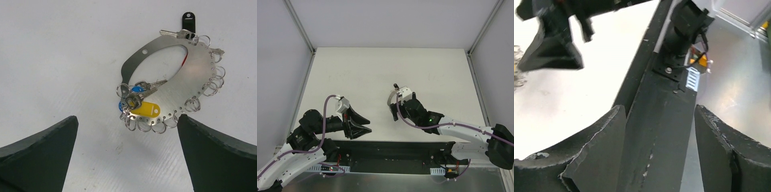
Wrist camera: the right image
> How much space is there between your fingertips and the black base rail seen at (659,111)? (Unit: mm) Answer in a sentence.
I'd put it at 349 mm.
